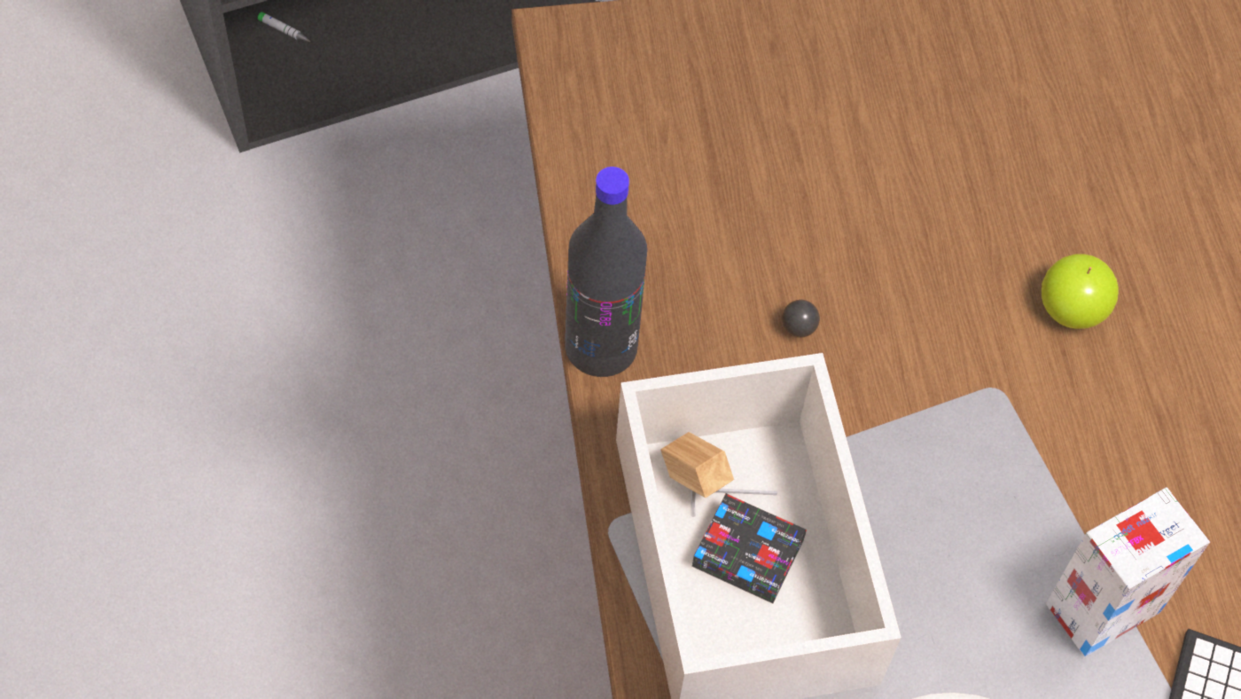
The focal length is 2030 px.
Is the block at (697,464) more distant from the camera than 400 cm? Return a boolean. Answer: False
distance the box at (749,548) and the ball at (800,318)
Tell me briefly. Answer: ~26 cm
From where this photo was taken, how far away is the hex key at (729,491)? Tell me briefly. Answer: Roughly 203 cm from the viewpoint.
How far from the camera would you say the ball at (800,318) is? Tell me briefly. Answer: Maybe 210 cm.
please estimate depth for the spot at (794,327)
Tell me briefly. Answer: That's 210 cm.
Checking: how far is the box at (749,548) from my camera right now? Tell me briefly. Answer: The box at (749,548) sits about 197 cm away.
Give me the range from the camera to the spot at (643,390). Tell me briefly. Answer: Looks like 195 cm.
